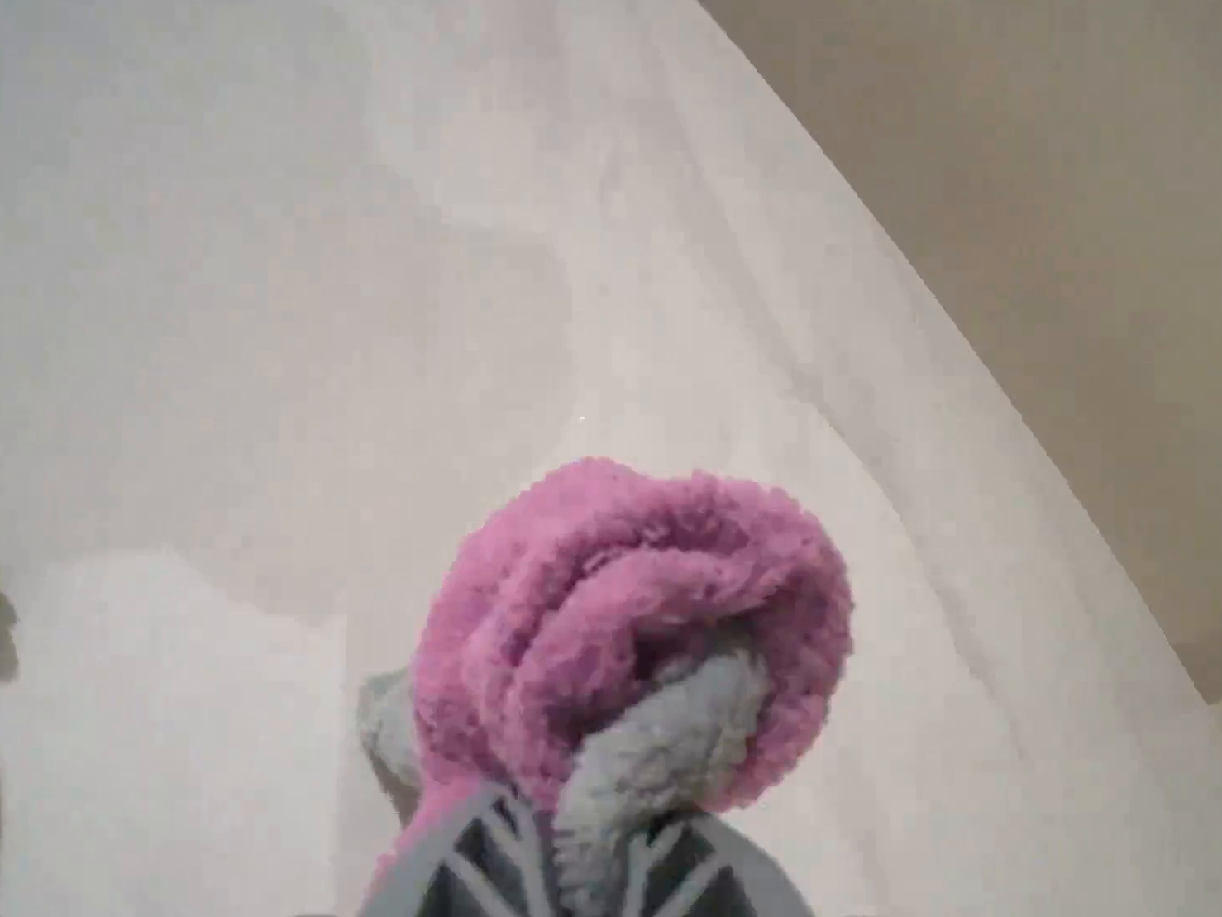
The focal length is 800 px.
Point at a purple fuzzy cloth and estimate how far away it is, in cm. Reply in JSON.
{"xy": [600, 583], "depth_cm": 9.9}
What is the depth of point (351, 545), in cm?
18.4
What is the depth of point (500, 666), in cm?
10.2
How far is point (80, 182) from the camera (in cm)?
17.3
